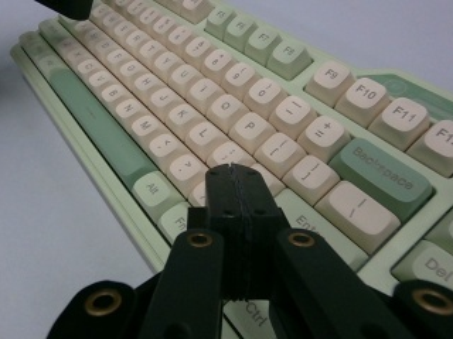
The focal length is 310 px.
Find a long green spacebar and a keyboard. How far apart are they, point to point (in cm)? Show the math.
Long green spacebar: pixel (125, 157), depth ≈ 16.0 cm
Keyboard: pixel (180, 89), depth ≈ 17.9 cm
Gap across the image ≈ 4.9 cm
Depth gap = 17.9 - 16.0 = 1.9 cm
Straight-line distance = sqrt(gap across the image^2 + depth gap^2) = sqrt(4.9^2 + 1.9^2) = 5.3 cm
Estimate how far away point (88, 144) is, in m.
0.176
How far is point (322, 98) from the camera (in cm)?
15.2
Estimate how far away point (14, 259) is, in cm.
17.2
